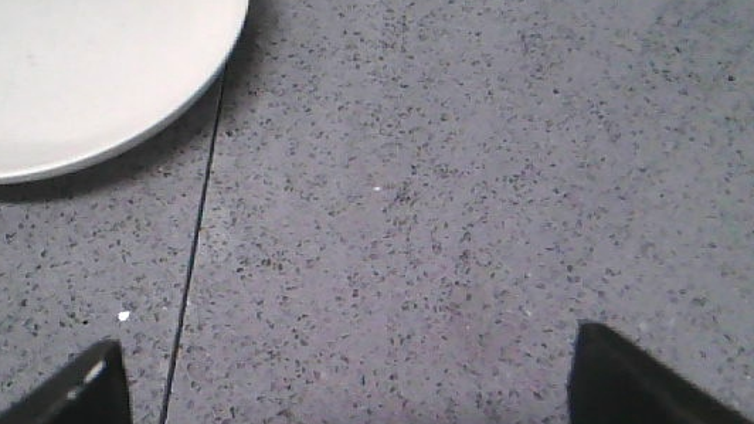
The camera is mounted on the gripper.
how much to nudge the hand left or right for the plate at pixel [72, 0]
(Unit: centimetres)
13.4cm left

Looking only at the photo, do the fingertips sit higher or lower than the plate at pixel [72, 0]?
lower

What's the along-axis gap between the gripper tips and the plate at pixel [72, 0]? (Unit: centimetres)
25.6cm

